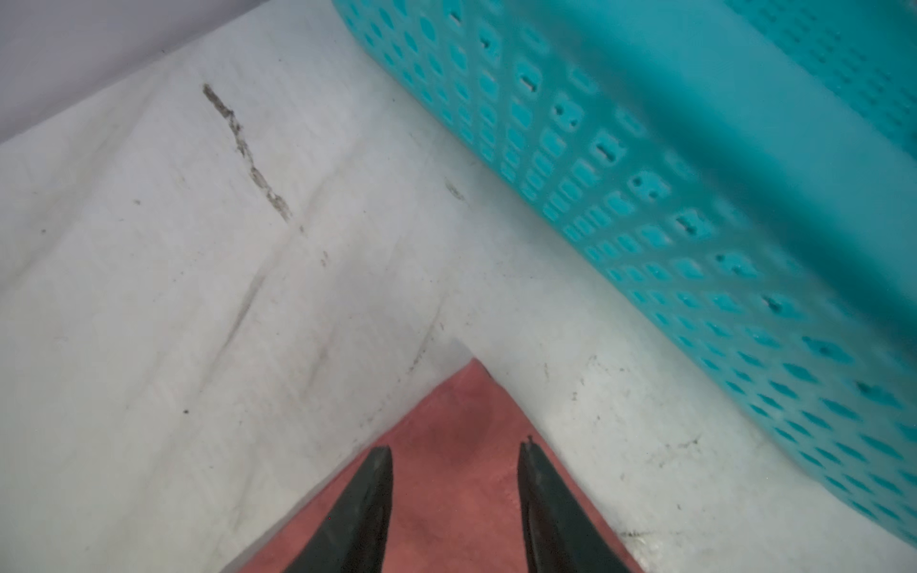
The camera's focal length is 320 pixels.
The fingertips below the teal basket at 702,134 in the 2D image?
yes
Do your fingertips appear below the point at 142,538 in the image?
no
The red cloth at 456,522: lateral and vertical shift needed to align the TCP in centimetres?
0.1 cm to the right, 3.9 cm down
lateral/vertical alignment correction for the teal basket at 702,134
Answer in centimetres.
4.0 cm to the right, 8.5 cm up
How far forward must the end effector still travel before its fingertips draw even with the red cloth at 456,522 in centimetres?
0.7 cm
